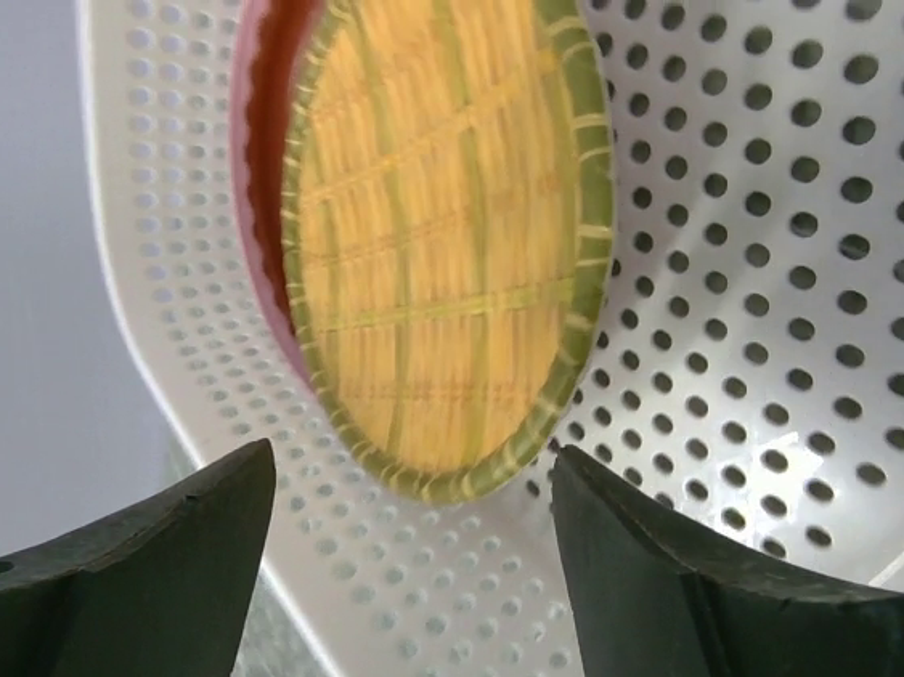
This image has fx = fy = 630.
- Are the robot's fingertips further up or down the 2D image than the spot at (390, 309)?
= down
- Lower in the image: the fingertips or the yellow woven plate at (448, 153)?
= the fingertips
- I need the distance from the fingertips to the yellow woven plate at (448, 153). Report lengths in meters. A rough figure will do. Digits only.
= 0.10
